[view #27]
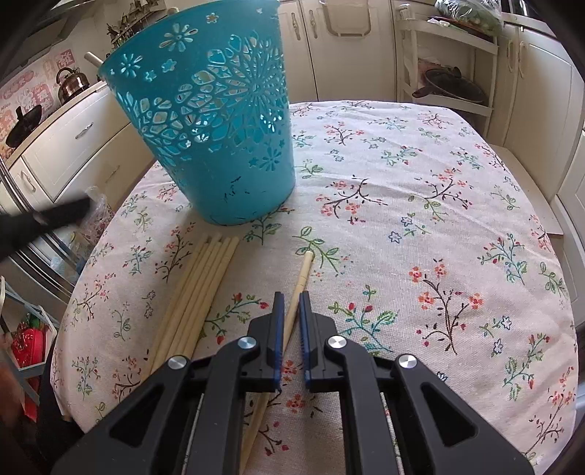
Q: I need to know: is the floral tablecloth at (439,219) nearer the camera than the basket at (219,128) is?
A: No.
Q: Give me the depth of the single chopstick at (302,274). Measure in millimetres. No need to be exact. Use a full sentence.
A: The single chopstick at (302,274) lies at roughly 140 mm from the camera.
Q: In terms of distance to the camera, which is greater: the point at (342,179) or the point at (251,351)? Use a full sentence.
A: For the point at (342,179) versus the point at (251,351), the deeper object is the point at (342,179).
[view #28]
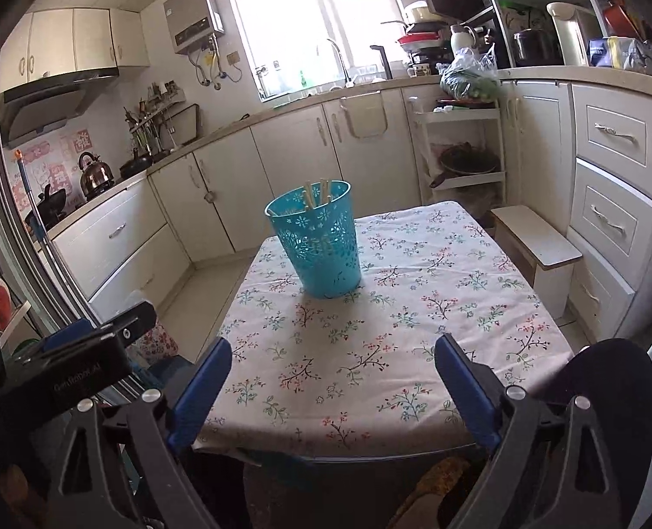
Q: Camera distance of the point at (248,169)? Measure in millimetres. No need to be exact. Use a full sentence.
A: The point at (248,169) lies at roughly 1263 mm from the camera.
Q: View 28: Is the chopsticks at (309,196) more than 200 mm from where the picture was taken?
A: Yes.
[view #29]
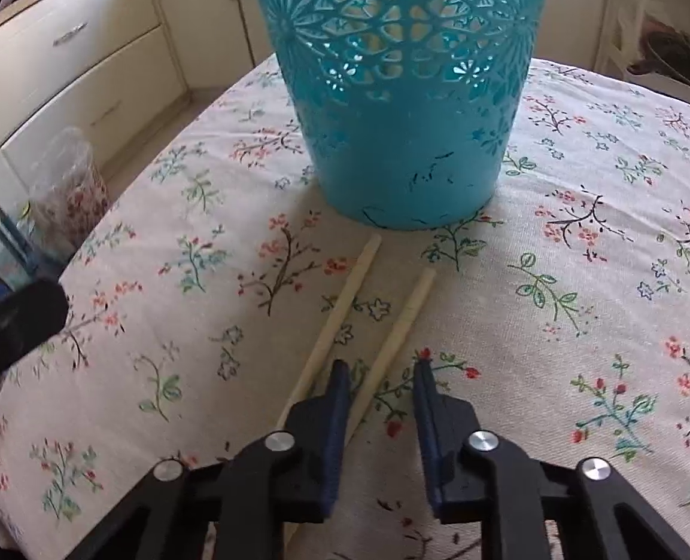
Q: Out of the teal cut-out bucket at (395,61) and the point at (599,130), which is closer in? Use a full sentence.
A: Between the teal cut-out bucket at (395,61) and the point at (599,130), the one more in the foreground is the teal cut-out bucket at (395,61).
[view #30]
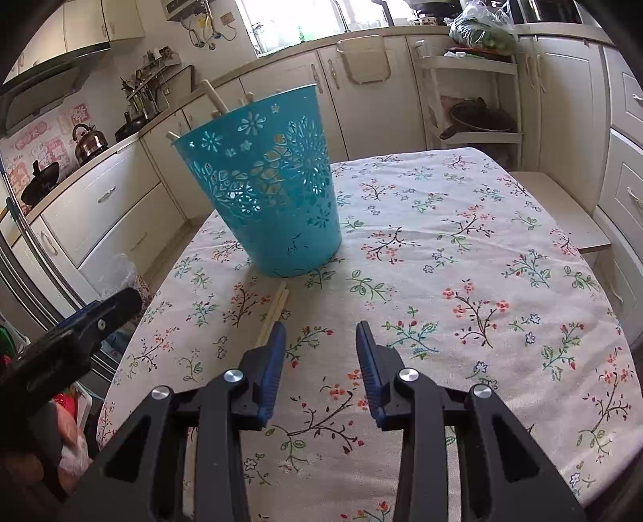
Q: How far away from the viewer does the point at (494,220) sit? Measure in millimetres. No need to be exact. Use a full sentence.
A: From the look of it, the point at (494,220) is 210 mm from the camera.
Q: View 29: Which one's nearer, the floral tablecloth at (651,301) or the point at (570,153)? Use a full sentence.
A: Between the floral tablecloth at (651,301) and the point at (570,153), the lens is nearest to the floral tablecloth at (651,301).
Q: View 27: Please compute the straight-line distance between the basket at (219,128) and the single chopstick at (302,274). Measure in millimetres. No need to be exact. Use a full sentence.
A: The single chopstick at (302,274) lies at a distance from the basket at (219,128) of about 101 mm.
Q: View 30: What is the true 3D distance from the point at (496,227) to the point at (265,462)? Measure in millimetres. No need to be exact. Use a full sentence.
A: Measured point to point, the point at (496,227) and the point at (265,462) are 280 mm apart.
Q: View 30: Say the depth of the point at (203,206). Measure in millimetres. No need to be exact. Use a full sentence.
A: From the look of it, the point at (203,206) is 1359 mm from the camera.
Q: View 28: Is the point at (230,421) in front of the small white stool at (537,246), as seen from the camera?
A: Yes.
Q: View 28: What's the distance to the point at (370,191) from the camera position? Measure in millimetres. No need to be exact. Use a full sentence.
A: Relative to the camera, the point at (370,191) sits at a depth of 1273 mm.
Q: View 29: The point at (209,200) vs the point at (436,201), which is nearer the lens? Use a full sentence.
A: Comparing the point at (209,200) with the point at (436,201), the nearer to the camera is the point at (436,201).
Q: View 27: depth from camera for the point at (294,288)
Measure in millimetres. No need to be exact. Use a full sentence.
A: The point at (294,288) lies at roughly 135 mm from the camera.
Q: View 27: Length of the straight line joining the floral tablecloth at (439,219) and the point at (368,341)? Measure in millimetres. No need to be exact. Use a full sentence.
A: From the floral tablecloth at (439,219) to the point at (368,341) it is 106 mm.
